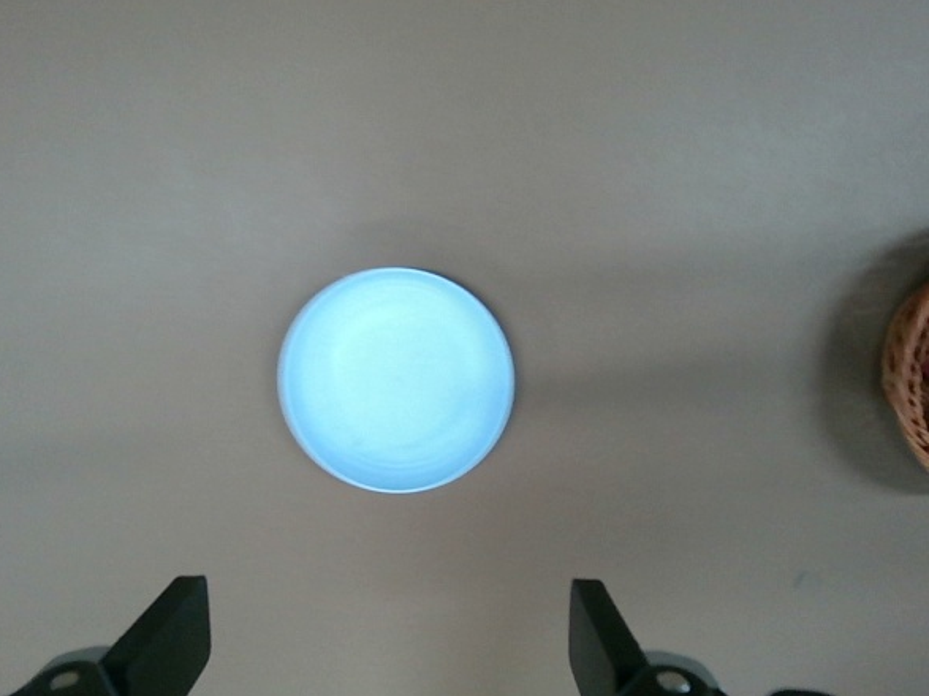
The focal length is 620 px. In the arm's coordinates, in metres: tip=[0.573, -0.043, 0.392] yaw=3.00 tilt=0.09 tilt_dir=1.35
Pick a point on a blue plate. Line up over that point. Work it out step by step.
Blue plate: at (396, 367)
Spot straight below the gripper: (419, 377)
Error right in the picture ≈ -0.020 m
Error up in the picture ≈ 0.009 m
Picture right, in the arm's axes = (cos(yaw), sin(yaw)) = (cos(3.00), sin(3.00)) = (-0.990, 0.141)
Picture up, in the arm's axes = (-sin(yaw), cos(yaw)) = (-0.141, -0.990)
Move = error right × picture right + error up × picture up = -0.020 × (-0.990, 0.141) + 0.009 × (-0.141, -0.990) = (0.019, -0.012) m
Target = tip + move = (0.573, -0.043) + (0.019, -0.012) = (0.592, -0.055) m
Length of the move = √(0.019² + (-0.012)²) = 0.022 m
Lined up before the move (within 0.02 m)? 0.022 ≥ 0.02, so no
